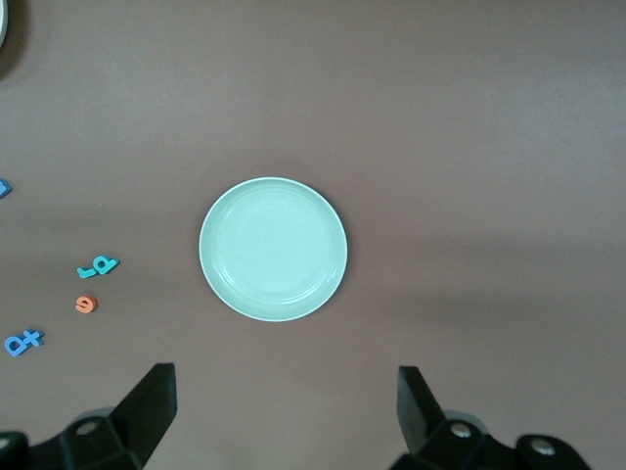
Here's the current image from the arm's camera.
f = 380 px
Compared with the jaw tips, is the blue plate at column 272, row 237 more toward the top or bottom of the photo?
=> top
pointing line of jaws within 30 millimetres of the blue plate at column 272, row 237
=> no
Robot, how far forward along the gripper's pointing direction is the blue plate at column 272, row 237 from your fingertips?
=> 360 millimetres
